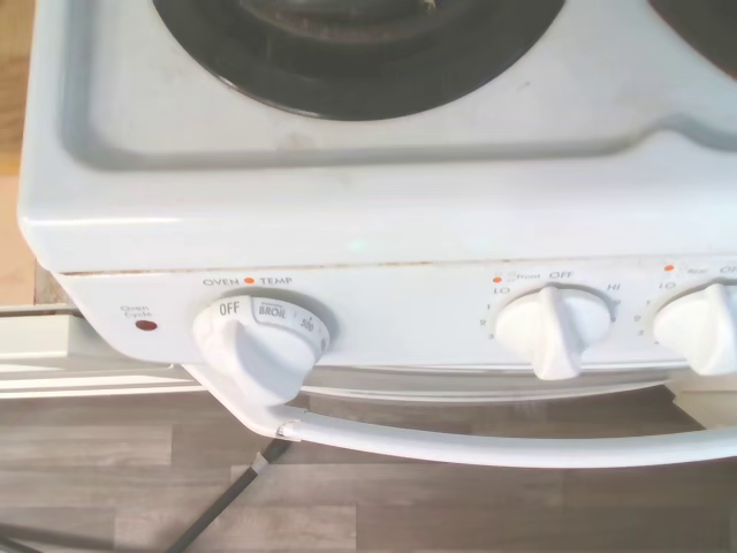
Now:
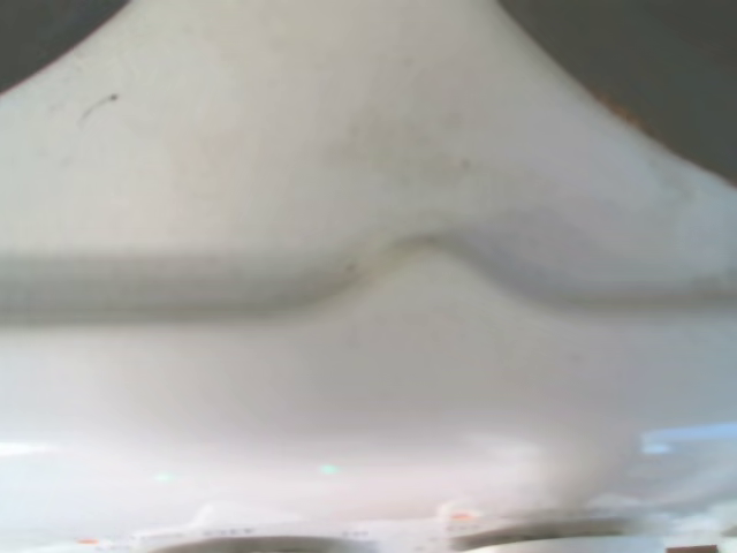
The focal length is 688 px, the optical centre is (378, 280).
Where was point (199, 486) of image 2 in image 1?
[570, 226]
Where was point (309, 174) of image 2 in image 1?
[604, 108]
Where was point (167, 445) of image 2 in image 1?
[564, 203]
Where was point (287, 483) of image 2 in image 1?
[605, 225]
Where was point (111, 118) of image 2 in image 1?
[526, 91]
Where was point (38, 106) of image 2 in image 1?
[499, 88]
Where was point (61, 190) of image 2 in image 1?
[509, 119]
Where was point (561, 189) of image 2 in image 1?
[711, 109]
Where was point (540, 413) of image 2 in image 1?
[711, 189]
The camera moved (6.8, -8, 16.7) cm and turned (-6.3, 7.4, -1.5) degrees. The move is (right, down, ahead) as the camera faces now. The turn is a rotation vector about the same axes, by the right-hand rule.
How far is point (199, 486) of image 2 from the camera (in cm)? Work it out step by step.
Match in image 1: (570, 226)
Lens distortion: small
Corrected for the turn = (570, 226) rotated by (6.3, -7.4, 1.5) degrees = (481, 155)
Parallax in y = 155 - 486 = -331 px
Pixels from centre = 155 - 280 = -125 px
Depth = (focal length · move down - pixels from centre · move ahead) / parallax = (688 · (-8) - (-125) · 16.7) / (-331) = (-5504 - (-2087.5)) / (-331) = -3416.5 / (-331) = 10.3 cm
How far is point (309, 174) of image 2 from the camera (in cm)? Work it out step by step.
Match in image 1: (604, 108)
Lens distortion: small
Corrected for the turn = (604, 108) rotated by (6.3, -7.4, 1.5) degrees = (520, 37)
Parallax in x = 520 - 309 = 211 px
Pixels from centre = 520 - 378 = 142 px
Depth = (focal length · move right - pixels from centre · move ahead) / parallax = (688 · 6.8 - 142 · 16.7) / 211 = (4678.4 - 2371.4) / 211 = 2307 / 211 = 10.9 cm
